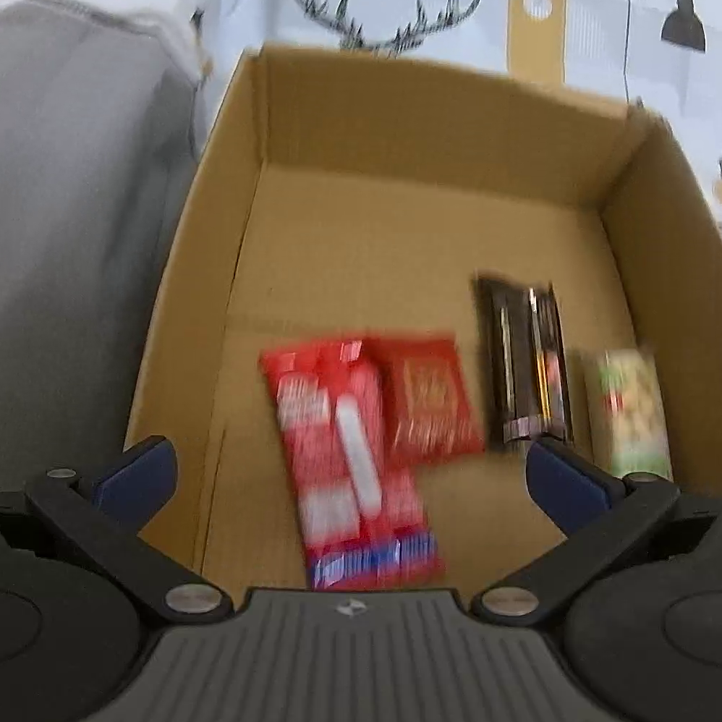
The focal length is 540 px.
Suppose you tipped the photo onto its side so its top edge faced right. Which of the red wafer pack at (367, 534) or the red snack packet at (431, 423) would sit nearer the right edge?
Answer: The red snack packet.
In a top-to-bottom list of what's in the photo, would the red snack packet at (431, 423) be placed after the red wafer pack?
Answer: No.
